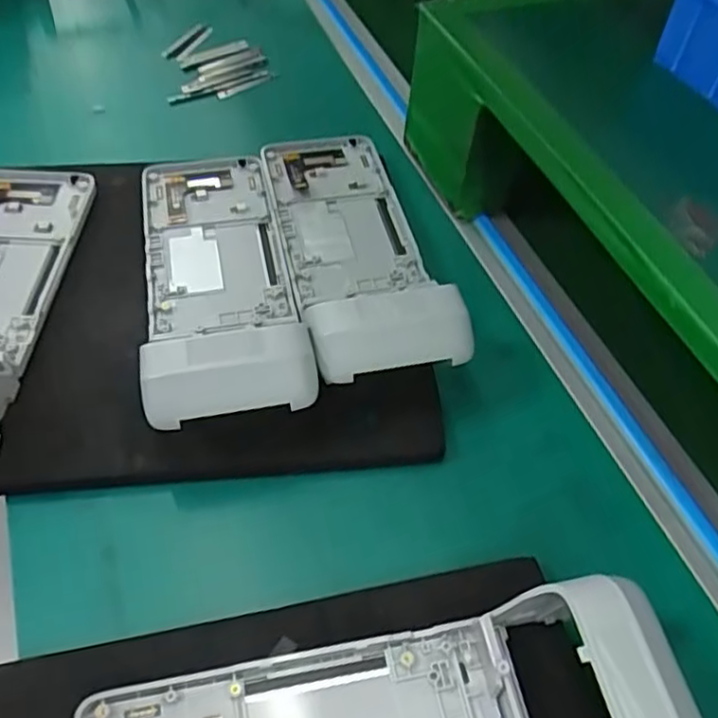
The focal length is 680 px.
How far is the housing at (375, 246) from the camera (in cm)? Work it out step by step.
Endpoints: (340, 137), (398, 369)
True span: about 14.3 cm
Span in pixels = sqrt((398 - 340)^2 + (369 - 137)^2) = 239 px
Distance = focal length * true span / span in pixels = 680 * 14.3 / 239 = 40.7 cm
